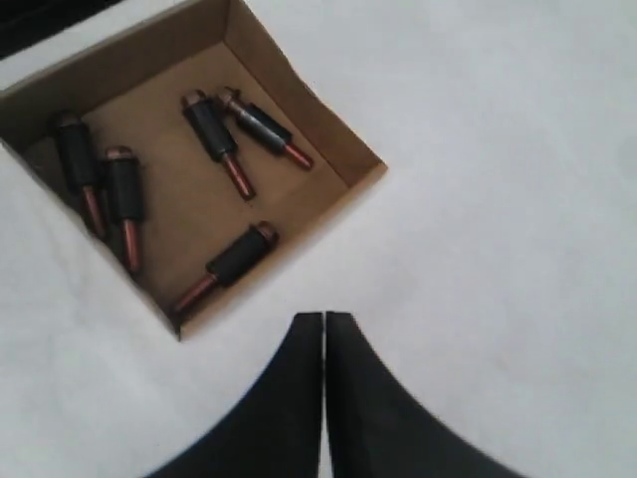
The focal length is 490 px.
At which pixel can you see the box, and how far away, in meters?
[300,95], 0.291 meters

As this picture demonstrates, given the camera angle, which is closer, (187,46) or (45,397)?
(45,397)

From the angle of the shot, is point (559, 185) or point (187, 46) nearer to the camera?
point (187, 46)

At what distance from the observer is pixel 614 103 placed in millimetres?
416

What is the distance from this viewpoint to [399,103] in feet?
1.161

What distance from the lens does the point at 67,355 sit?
0.839 ft

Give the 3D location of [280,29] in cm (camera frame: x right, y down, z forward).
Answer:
(-2.7, -13.0, 34.0)

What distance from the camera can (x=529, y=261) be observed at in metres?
0.351

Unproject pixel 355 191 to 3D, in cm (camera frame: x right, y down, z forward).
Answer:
(2.1, -1.5, 27.6)

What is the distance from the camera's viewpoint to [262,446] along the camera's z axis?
0.065 m

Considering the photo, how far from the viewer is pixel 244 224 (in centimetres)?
29.7

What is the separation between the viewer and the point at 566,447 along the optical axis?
1.058ft

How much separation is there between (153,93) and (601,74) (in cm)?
36.3

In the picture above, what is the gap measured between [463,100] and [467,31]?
0.062 meters

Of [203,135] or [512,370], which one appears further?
[512,370]

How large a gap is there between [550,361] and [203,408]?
0.229m

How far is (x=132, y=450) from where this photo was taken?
254mm

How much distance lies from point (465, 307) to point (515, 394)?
0.208 ft
